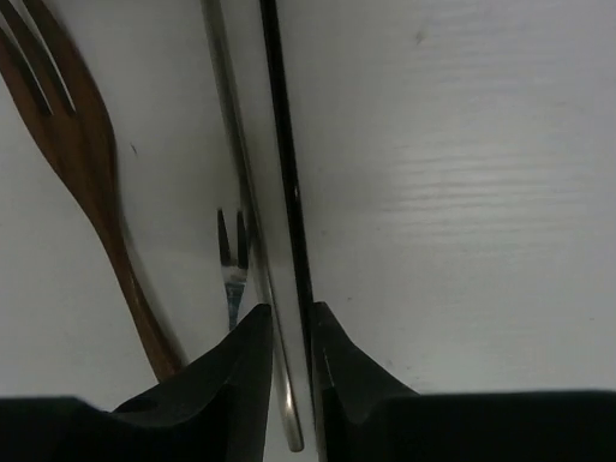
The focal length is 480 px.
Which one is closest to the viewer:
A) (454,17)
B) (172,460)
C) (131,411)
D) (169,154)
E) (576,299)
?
(172,460)

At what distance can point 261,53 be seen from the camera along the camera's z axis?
5.13 inches

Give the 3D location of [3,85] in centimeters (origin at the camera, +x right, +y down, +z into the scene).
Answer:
(-8.7, -4.2, 13.7)

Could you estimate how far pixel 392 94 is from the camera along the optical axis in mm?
135

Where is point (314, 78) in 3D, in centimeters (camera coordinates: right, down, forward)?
(0.2, -4.2, 13.3)

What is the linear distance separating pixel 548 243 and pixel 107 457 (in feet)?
0.512

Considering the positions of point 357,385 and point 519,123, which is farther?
point 519,123

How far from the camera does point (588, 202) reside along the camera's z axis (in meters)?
0.150

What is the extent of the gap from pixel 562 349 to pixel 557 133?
0.092 metres

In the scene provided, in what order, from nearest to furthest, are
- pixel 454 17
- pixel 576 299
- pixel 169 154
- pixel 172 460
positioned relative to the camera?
1. pixel 172 460
2. pixel 454 17
3. pixel 169 154
4. pixel 576 299

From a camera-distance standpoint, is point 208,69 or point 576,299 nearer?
point 208,69

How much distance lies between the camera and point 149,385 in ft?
0.660

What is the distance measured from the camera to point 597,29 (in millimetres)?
124

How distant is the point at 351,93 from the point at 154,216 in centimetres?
7.5

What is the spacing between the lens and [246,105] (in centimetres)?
13.8

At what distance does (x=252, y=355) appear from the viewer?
10.3 centimetres

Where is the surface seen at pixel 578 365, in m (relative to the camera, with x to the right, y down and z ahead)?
(0.109, 0.054, 0.187)

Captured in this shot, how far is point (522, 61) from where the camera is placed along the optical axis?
0.129m

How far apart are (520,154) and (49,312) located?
17.7 cm

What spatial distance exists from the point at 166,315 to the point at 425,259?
9.9 centimetres

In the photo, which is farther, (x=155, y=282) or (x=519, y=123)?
(x=155, y=282)

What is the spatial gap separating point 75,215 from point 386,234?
0.104m

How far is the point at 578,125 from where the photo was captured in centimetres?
13.7
